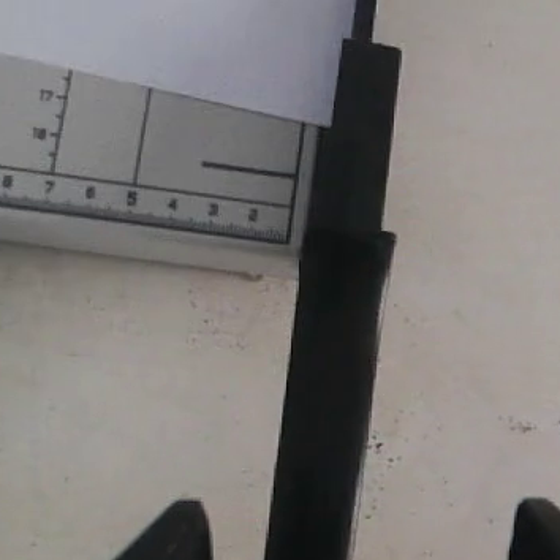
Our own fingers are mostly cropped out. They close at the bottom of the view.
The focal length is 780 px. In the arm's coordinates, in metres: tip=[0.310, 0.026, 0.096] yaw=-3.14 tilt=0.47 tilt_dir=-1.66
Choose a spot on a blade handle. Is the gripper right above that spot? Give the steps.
Blade handle: at (323, 476)
Going straight down, the gripper lands at: (362, 553)
Error right in the image ≈ -0.007 m
Error up in the image ≈ 0.013 m
Image right, in the arm's axes = (cos(yaw), sin(yaw)) = (cos(-3.14), sin(-3.14)) = (-1.000, -0.002)
Image up, in the arm's axes = (-sin(yaw), cos(yaw)) = (0.002, -1.000)
Move = error right · image right + error up · image up = -0.007 · (-1.000, -0.002) + 0.013 · (0.002, -1.000) = (0.007, -0.013) m
Goal = tip + move = (0.310, 0.026) + (0.007, -0.013) = (0.317, 0.013) m
Length of the move = √(0.007² + (-0.013)²) = 0.015 m
Lined up (within 0.02 m)? 0.015 < 0.02, so yes
